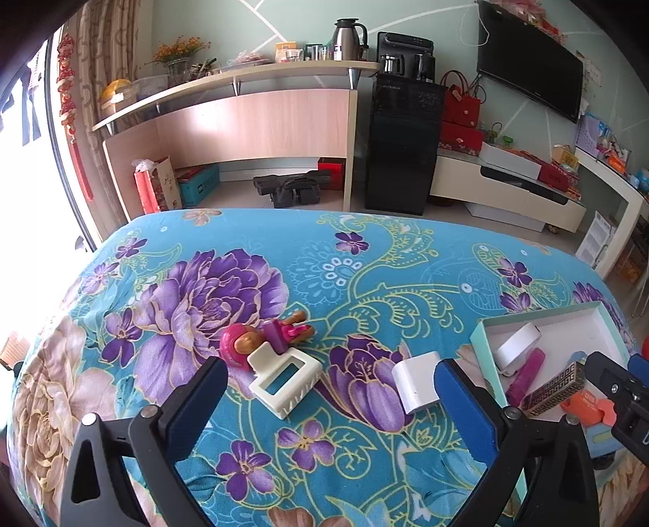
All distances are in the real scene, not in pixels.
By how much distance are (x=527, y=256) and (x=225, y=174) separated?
5.743 feet

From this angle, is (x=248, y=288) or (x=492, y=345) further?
(x=248, y=288)

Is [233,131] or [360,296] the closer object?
[360,296]

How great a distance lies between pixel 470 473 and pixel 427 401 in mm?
80

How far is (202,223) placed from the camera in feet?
1.20

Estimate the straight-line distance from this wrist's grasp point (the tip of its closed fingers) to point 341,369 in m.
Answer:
0.09

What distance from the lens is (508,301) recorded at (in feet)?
0.86

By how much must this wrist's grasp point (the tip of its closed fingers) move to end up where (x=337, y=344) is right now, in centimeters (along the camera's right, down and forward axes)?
(0.8, 2.0, 9.8)

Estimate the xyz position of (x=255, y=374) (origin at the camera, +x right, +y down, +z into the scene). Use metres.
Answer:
(-0.064, 0.077, 0.201)

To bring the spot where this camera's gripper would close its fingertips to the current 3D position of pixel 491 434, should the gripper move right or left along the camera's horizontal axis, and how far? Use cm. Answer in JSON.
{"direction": "right", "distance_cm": 5.1}

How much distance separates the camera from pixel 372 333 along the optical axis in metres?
0.24

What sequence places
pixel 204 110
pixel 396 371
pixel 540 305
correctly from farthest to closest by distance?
pixel 204 110
pixel 540 305
pixel 396 371

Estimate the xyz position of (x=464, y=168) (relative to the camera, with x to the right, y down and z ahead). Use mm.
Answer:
(699, -606, 1045)

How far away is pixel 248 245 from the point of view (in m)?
0.32

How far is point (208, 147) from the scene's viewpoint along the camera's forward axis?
1197 millimetres

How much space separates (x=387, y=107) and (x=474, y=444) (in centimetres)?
119.1

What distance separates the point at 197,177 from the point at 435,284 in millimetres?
1521

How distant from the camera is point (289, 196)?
1.17 metres

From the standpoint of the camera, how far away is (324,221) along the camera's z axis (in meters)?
0.36

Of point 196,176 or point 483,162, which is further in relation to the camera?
point 196,176

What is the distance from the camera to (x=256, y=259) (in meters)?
0.30

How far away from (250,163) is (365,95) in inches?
33.75

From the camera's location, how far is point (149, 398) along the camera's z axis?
17.1 cm

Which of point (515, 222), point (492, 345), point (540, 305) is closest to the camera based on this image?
point (492, 345)

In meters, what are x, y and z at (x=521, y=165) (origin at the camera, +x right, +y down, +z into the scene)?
(1.108, -0.698, 0.993)

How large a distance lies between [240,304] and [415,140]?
112.1cm

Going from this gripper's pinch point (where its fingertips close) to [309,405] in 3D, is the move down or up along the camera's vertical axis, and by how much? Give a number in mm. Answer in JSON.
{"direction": "down", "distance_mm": 62}
